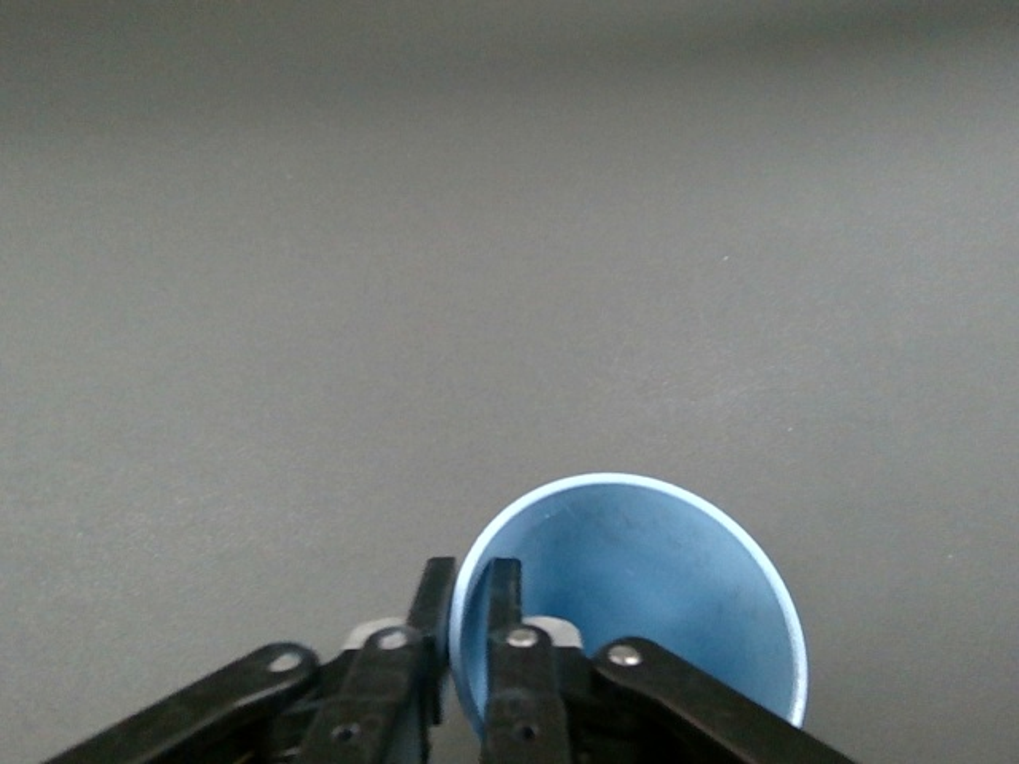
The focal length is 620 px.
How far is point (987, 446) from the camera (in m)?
0.282
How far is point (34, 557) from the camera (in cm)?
22.0
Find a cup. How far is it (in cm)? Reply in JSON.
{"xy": [639, 597], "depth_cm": 18.8}
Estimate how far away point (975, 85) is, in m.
0.359
